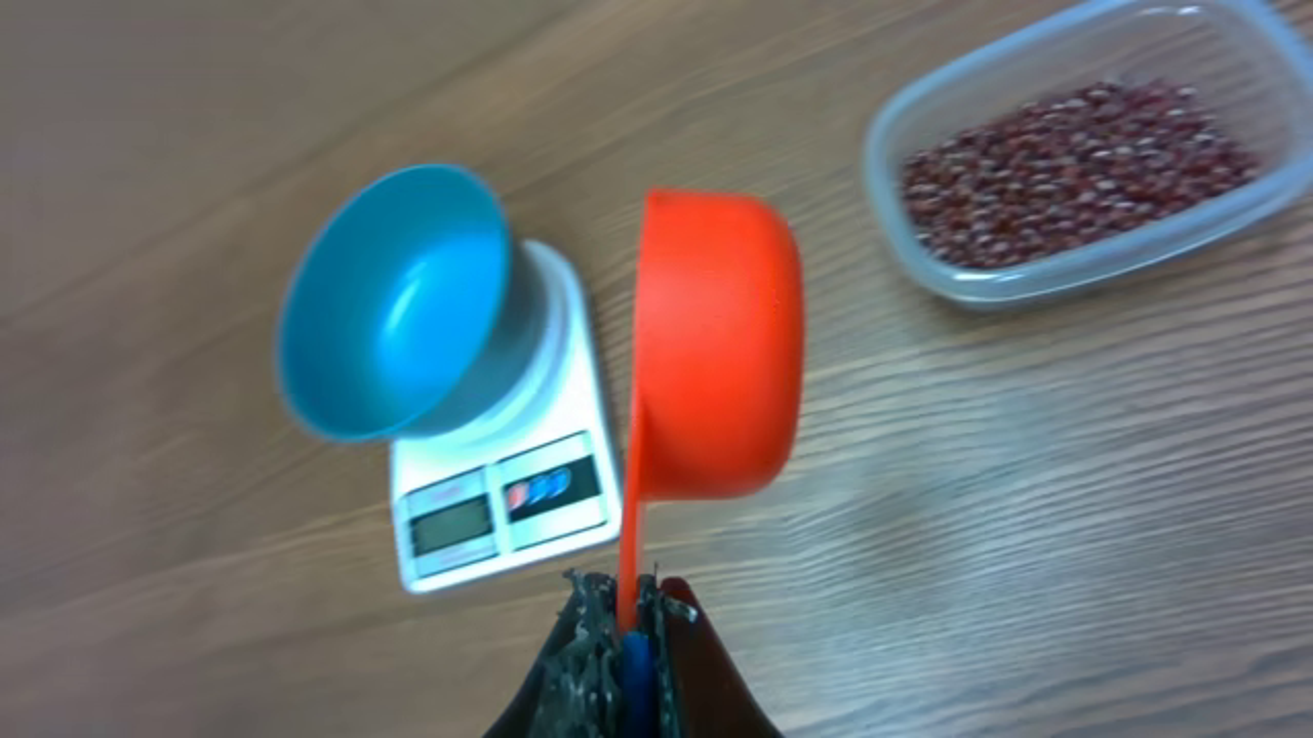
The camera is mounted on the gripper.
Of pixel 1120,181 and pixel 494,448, pixel 494,448 is lower.
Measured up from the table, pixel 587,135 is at zero inches.
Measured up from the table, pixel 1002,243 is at two inches.
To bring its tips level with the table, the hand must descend ten inches.
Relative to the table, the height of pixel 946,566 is zero inches.
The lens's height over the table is fourteen inches.
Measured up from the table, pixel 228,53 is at four inches.
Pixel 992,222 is two inches above the table.
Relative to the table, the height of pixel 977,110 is two inches.
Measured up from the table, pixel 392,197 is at four inches.
